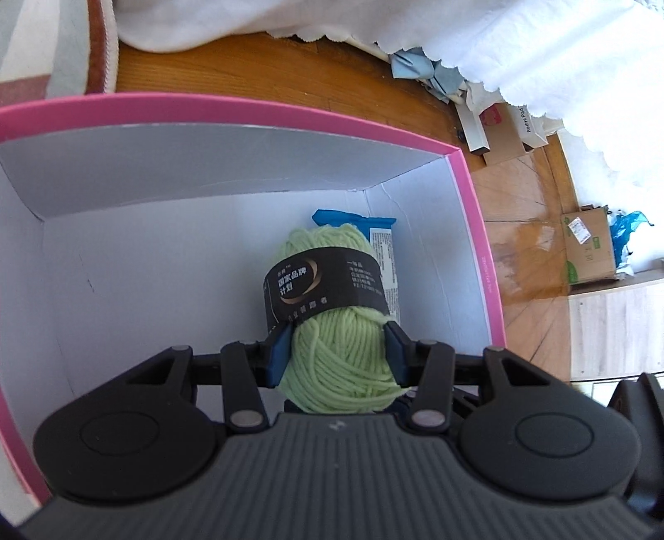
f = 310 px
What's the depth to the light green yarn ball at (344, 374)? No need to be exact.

13 centimeters.

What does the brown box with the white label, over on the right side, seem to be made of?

It seems to be made of cardboard.

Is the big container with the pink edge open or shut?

Open

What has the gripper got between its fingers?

It has a ball of light green yarn with a black paper label between its fingers.

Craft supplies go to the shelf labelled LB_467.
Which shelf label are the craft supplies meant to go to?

LB_467

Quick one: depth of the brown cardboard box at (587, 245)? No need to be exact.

115 centimeters.

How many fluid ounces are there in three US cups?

Three US cups hold 24 US fluid ounces.

